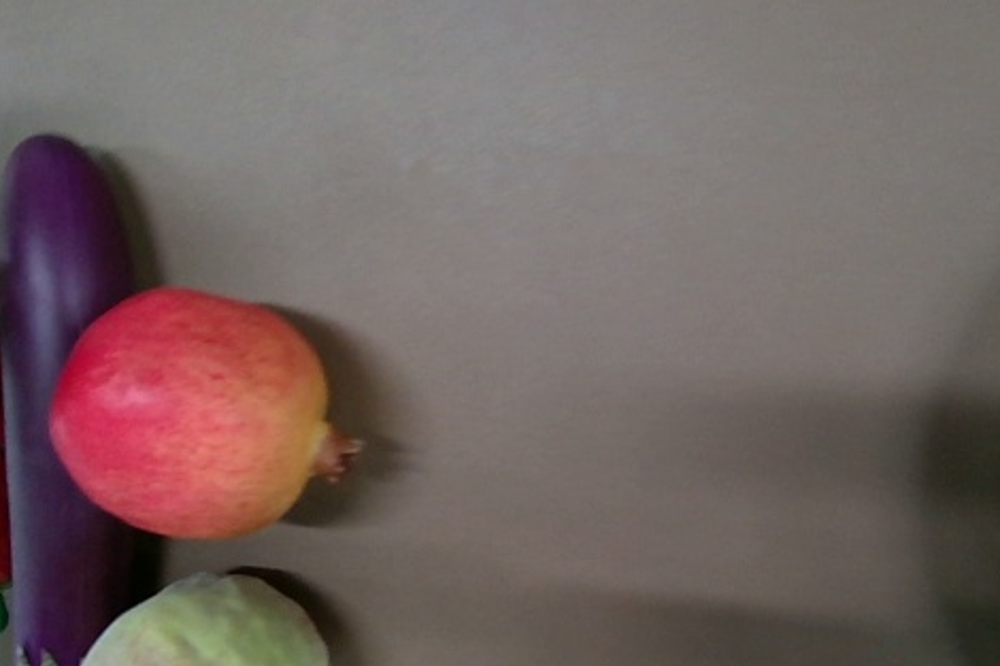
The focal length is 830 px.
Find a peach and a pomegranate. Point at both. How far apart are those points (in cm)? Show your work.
Peach: at (211, 639), depth ≈ 25.6 cm
Pomegranate: at (188, 426), depth ≈ 22.1 cm
Gap across the image ≈ 6.7 cm
Depth gap = 25.6 - 22.1 = 3.5 cm
Total distance = √(gap across the image² + depth gap²) = √(6.7² + 3.5²) = 7.6 cm
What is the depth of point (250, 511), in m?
0.239
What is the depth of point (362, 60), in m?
0.263
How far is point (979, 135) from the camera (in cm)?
23.2
